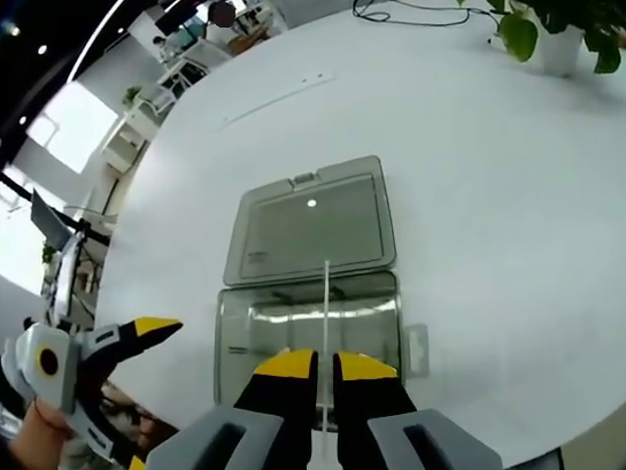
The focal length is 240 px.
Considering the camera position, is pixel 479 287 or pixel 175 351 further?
pixel 175 351

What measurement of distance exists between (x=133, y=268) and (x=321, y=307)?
44.1 centimetres

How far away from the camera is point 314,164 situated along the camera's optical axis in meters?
0.30

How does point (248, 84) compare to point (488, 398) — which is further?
point (248, 84)

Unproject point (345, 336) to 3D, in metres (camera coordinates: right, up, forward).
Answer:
(0.027, -0.086, 0.194)

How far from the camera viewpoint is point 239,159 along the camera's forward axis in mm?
379

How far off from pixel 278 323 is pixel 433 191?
0.655 ft

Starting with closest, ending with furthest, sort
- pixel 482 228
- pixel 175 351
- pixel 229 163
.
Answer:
pixel 482 228
pixel 175 351
pixel 229 163

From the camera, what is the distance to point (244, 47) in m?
1.42

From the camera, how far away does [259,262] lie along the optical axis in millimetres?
232

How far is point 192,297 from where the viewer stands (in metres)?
0.30

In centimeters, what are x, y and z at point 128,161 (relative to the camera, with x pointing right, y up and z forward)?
(-335.7, 135.3, 332.6)

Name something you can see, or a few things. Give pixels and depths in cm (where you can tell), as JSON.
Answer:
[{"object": "divider", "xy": [327, 294]}, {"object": "box", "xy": [262, 330], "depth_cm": 22.9}]

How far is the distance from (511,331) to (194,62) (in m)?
2.29

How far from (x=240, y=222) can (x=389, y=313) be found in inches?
7.12

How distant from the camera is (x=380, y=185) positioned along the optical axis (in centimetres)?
21.0

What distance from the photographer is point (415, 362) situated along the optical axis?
128 mm

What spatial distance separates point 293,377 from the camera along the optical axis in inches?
3.32
